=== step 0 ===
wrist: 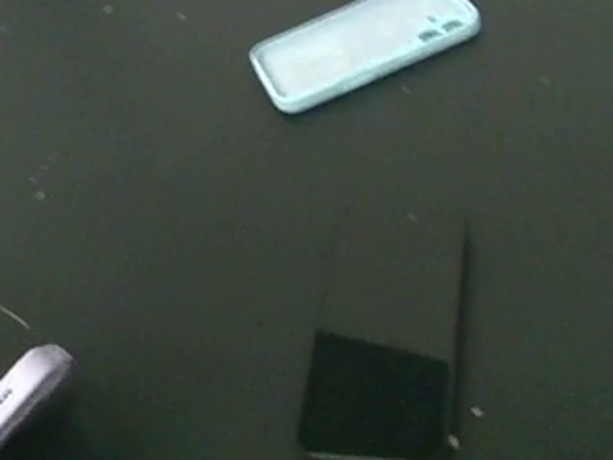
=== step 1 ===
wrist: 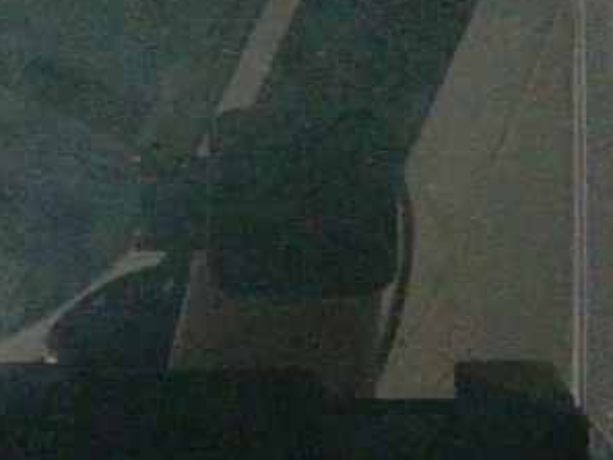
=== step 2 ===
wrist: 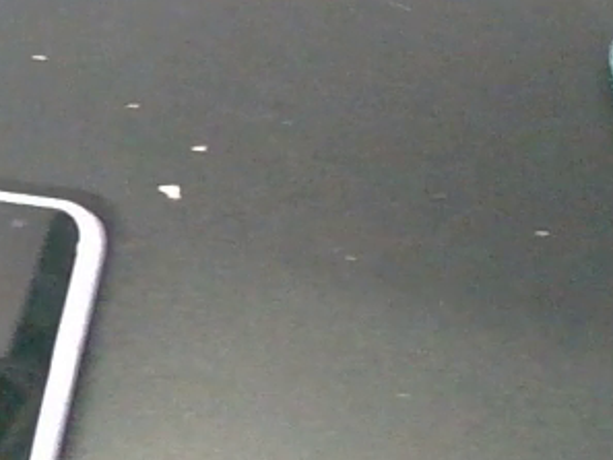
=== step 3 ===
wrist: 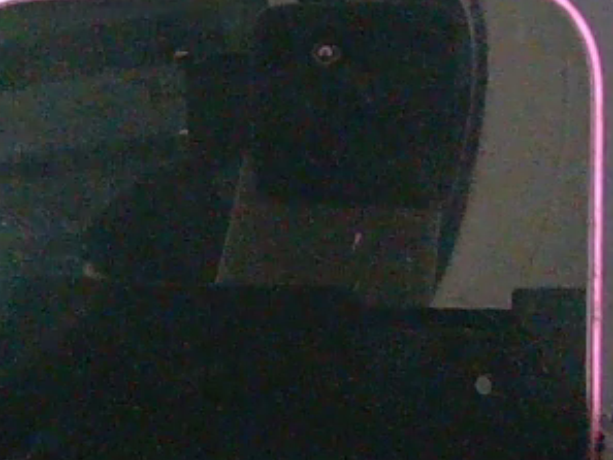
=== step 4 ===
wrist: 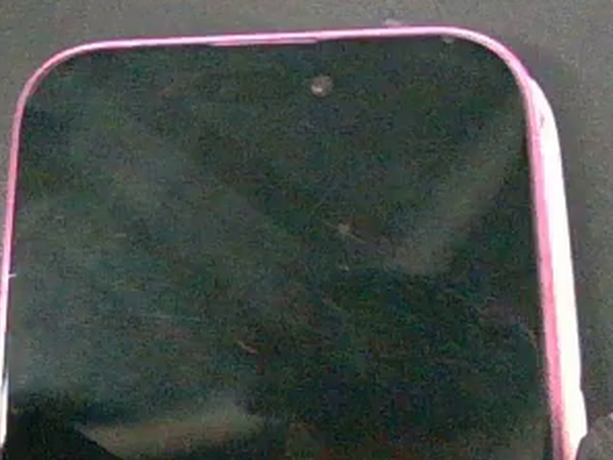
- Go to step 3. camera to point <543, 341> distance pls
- Approx. 3.4 inches.
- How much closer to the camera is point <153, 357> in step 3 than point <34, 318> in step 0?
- 15.5 inches.
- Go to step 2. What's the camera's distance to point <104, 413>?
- Approx. 10.5 inches.
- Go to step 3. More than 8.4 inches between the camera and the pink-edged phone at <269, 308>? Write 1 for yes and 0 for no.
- 0
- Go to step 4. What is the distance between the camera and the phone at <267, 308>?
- Approx. 4.1 inches.
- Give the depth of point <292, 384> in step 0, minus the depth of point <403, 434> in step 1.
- 12.3 inches.
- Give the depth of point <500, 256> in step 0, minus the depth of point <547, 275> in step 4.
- 12.7 inches.
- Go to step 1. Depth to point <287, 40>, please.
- Approx. 3.7 inches.
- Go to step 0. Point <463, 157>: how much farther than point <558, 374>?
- Approx. 4.0 inches.
